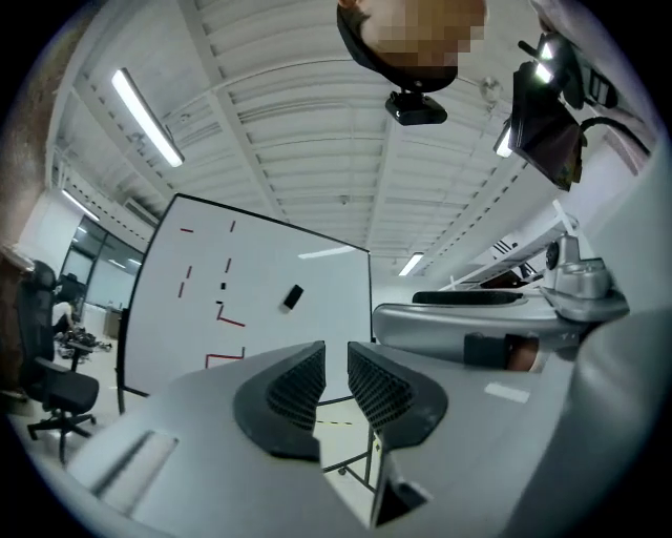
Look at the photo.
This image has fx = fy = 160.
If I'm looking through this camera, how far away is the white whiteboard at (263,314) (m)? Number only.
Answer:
0.63
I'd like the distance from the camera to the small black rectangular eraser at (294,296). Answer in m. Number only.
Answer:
0.71
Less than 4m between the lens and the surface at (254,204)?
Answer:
yep
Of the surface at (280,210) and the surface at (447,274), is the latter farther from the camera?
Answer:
yep
